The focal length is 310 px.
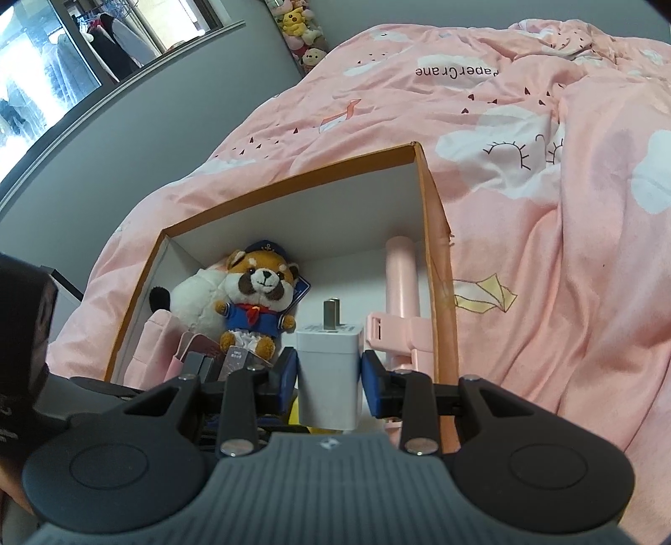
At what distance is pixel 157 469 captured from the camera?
0.144ft

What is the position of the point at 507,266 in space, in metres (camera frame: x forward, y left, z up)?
(0.231, -0.147, 0.013)

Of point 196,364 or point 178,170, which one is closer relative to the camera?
point 196,364

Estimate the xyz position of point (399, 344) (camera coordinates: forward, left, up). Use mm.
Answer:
(211, -47, -43)

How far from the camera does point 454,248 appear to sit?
0.275 metres

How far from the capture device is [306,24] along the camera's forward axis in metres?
1.543

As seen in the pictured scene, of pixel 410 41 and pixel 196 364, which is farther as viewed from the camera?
pixel 410 41

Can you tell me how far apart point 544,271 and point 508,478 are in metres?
0.225

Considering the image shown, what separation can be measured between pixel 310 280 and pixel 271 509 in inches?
11.69

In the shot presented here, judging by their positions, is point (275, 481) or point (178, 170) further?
point (178, 170)

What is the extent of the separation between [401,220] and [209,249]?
22.0cm

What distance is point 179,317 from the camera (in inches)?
11.33

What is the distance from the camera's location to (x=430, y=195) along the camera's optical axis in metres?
0.193

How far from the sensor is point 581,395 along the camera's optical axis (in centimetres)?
13.3

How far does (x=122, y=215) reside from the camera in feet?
3.776

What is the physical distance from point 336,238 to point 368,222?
0.039 m

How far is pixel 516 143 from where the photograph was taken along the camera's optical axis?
27.8 cm
